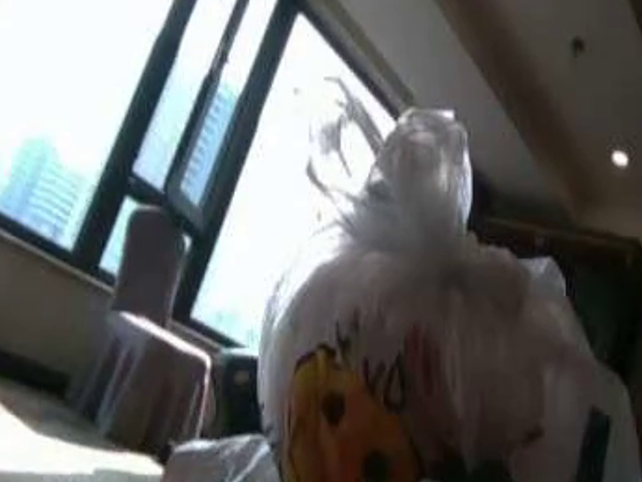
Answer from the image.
Q: Judge whether point 235,107 lies more than 9 meters away from the camera.
[1] Yes
[2] No
A: [2] No
Q: Determine the distance from point 15,350 to point 183,395.
[1] 0.5 meters
[2] 0.8 meters
A: [2] 0.8 meters
Q: In this picture, how far from the camera is point 175,181?
[1] 7.8 meters
[2] 1.8 meters
[3] 3.7 meters
A: [3] 3.7 meters
Q: What is the distance between the camera and point 149,34?
[1] 3.6 meters
[2] 26.0 meters
[3] 13.4 meters
[4] 6.9 meters
A: [1] 3.6 meters
